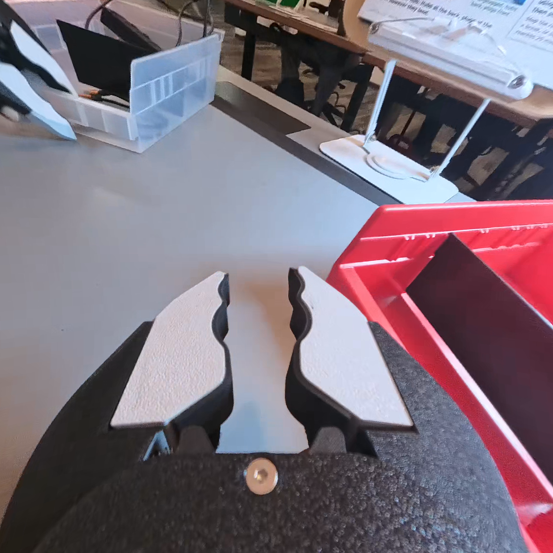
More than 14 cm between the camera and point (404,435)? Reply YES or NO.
NO

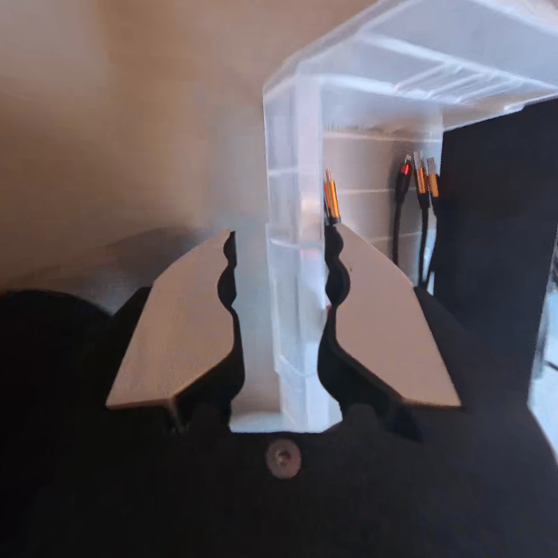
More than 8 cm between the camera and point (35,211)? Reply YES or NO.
YES

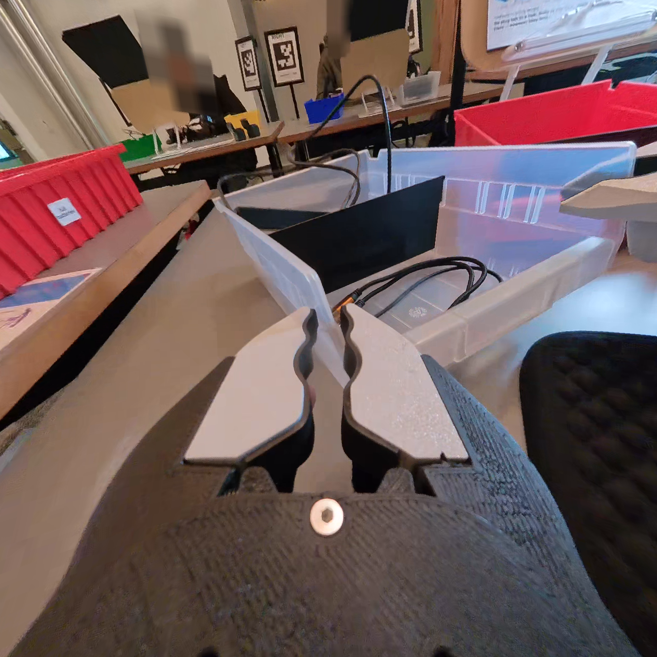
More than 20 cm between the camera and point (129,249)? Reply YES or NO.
YES

